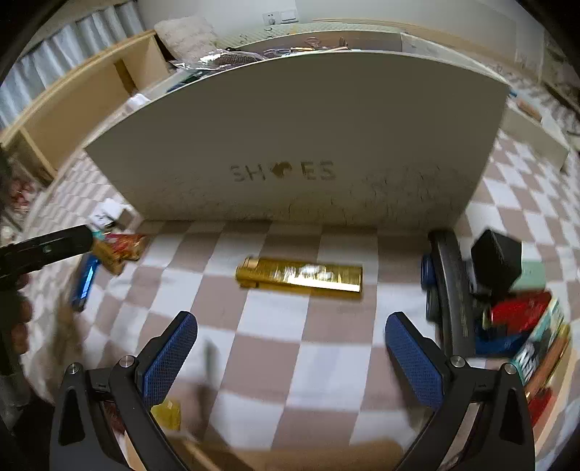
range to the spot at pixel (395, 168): 10.4 cm
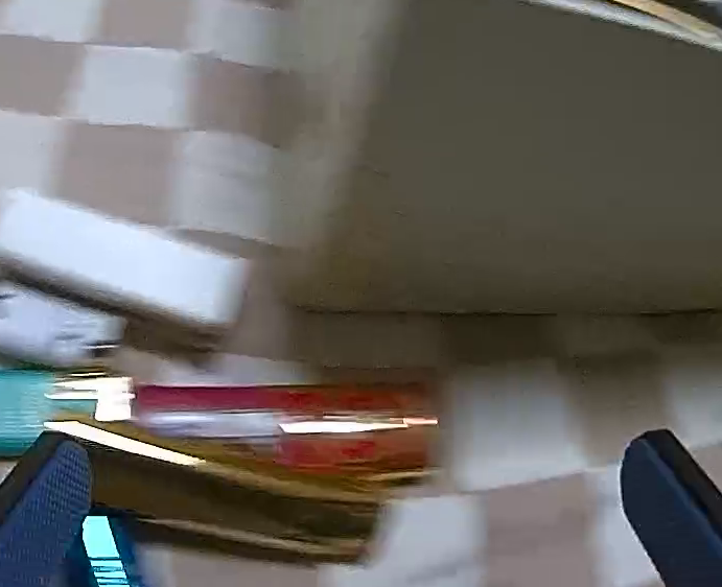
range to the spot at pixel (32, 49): 19.5 cm
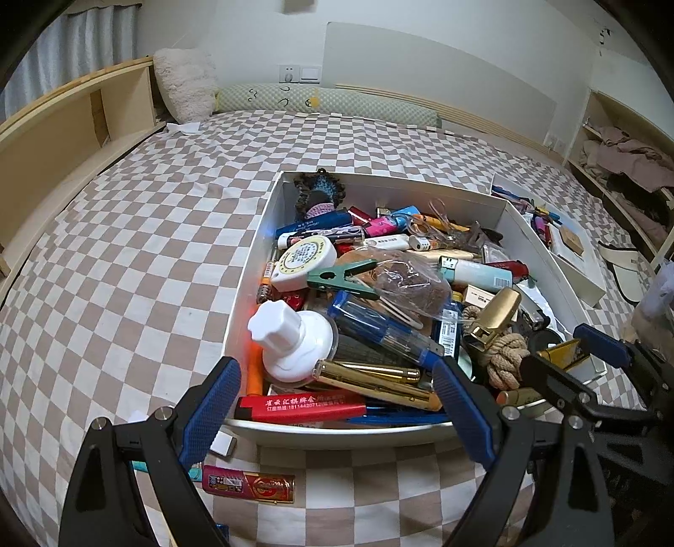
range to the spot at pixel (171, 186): 41.4 cm
